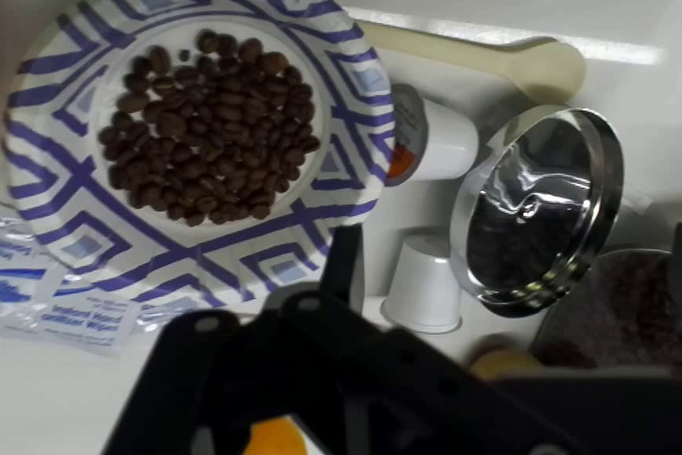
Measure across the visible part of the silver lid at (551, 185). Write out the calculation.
Actual span ≈ 13.1 cm
Edges: (476, 297), (599, 115)
Span in pixels = √((599 − 476)² + (297 − 115)²) = 220 px
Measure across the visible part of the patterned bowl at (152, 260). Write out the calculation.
Actual span ≈ 14.9 cm
Edges: (5, 155), (392, 121)
Span in pixels = √((392 − 5)² + (155 − 121)²) = 388 px
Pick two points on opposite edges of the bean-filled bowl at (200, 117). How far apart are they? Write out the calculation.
Actual span ≈ 14.8 cm
Edges: (6, 154), (392, 122)
Span in pixels = √((392 − 6)² + (154 − 122)²) = 387 px
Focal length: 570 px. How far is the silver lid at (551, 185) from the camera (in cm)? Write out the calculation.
Depth = focal length × actual span ÷ span in pixels = 570 × 13.1 ÷ 220 = 33.9 cm
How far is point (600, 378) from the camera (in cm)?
9.6
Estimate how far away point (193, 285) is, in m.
0.259
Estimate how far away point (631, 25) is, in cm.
34.8
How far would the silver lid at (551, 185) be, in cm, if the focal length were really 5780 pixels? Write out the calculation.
Depth = focal length × actual span ÷ span in pixels = 5780 × 13.1 ÷ 220 = 344.2 cm
